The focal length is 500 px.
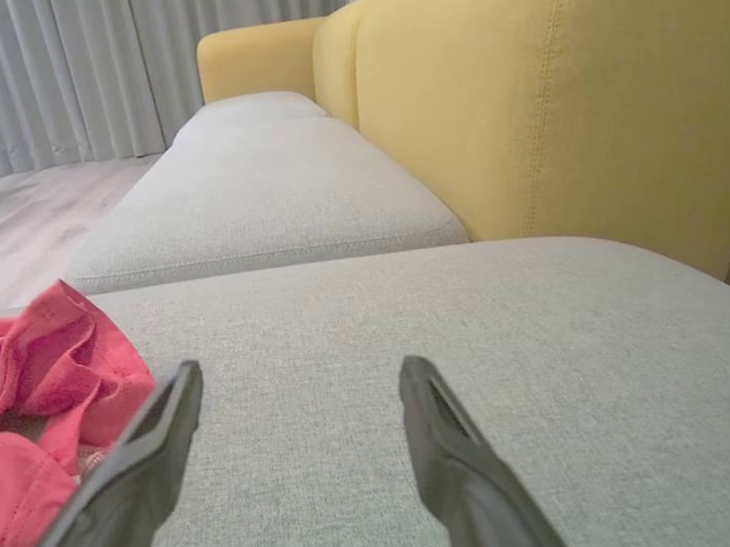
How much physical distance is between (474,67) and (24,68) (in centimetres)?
374.1

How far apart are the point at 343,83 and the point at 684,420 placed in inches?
67.23

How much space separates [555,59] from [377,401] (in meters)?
0.47

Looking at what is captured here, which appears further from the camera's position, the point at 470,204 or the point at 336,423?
the point at 470,204

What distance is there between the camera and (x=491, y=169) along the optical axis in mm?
679

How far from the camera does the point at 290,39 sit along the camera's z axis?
2.69 metres

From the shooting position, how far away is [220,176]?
875 millimetres

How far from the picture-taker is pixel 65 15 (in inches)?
126.20

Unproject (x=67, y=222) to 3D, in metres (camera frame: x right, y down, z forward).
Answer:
(-1.324, -0.237, 2.091)

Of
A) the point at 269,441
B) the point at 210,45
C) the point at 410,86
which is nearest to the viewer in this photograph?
the point at 269,441

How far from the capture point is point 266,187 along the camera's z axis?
788mm

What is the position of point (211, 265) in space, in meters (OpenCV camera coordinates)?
(-0.196, -0.010, 0.620)

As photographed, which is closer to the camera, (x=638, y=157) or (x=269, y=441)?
(x=269, y=441)

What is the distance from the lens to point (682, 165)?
0.63 metres

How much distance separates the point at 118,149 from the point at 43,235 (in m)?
1.86

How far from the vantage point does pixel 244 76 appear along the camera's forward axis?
2735mm

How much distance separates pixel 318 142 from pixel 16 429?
3.228 feet

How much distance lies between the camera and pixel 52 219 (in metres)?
2.17

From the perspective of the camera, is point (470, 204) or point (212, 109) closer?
point (470, 204)

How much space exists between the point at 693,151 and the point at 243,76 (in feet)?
8.27

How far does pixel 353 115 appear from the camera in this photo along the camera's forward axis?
5.762 feet

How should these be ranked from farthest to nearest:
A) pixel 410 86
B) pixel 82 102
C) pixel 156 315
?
1. pixel 82 102
2. pixel 410 86
3. pixel 156 315

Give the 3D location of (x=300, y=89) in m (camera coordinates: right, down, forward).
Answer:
(-0.358, -0.988, 2.790)
